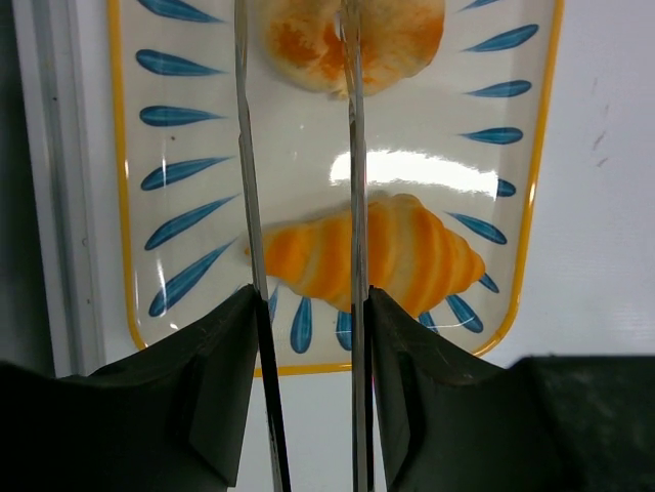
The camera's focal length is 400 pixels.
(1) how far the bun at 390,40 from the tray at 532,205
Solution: 160 millimetres.
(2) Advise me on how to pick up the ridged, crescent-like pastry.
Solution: Grip it gently across its middle so that it doesn't get squashed or torn.
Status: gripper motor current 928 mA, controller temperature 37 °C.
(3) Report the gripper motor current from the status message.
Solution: The gripper motor current is 928 mA.
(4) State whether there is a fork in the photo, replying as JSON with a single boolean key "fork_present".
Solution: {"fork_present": false}
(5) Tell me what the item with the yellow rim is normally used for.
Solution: It is normally used for holding or serving food.
